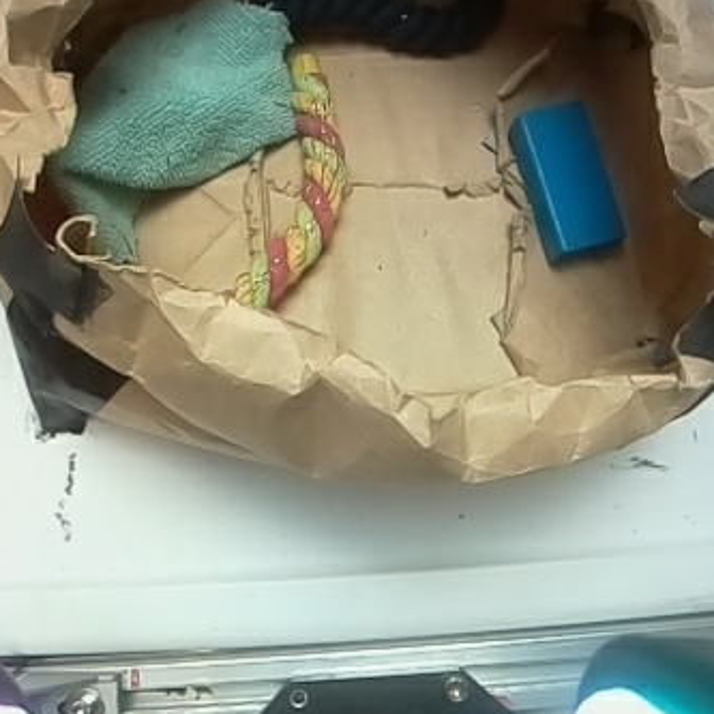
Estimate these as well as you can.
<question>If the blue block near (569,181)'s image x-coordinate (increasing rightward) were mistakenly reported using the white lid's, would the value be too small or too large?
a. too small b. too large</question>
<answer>a</answer>
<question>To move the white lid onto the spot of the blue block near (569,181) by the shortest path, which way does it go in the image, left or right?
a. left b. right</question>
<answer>b</answer>
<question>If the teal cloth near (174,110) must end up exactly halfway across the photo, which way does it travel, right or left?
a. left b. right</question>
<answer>b</answer>
